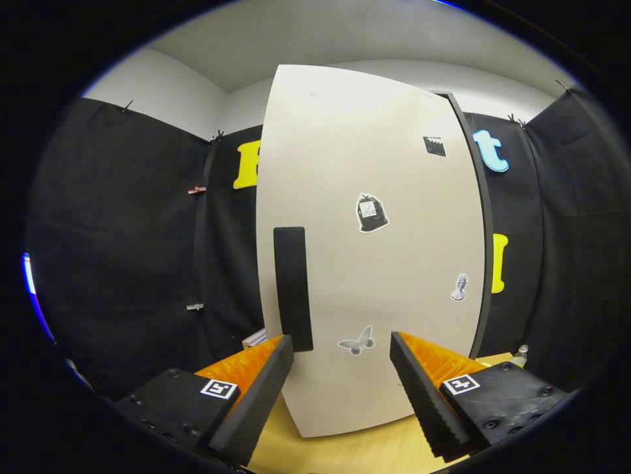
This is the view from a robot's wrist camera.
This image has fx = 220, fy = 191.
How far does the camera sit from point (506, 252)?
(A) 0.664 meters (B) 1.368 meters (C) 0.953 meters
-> A
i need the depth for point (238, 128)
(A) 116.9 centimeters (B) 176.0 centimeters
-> A
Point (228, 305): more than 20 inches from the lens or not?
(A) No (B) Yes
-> B
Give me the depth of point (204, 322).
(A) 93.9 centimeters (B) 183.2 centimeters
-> A
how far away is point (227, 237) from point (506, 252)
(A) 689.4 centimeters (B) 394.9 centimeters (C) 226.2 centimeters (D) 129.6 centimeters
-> D
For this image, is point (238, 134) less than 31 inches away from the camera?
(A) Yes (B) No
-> B
